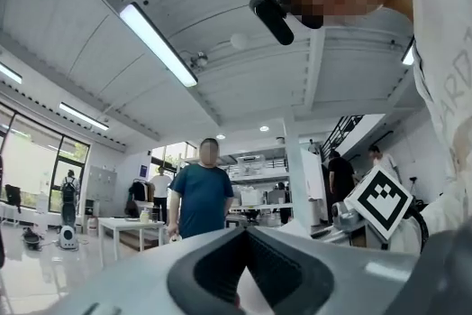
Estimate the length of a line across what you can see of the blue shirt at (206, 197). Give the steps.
Physical span ≈ 51.3 cm
Edge pixels: (181, 202), (233, 192)
Apparent span = √((233 − 181)² + (202 − 192)²) = 53 px
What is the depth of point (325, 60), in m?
1.541
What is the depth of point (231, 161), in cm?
261.7
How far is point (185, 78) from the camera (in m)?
1.463
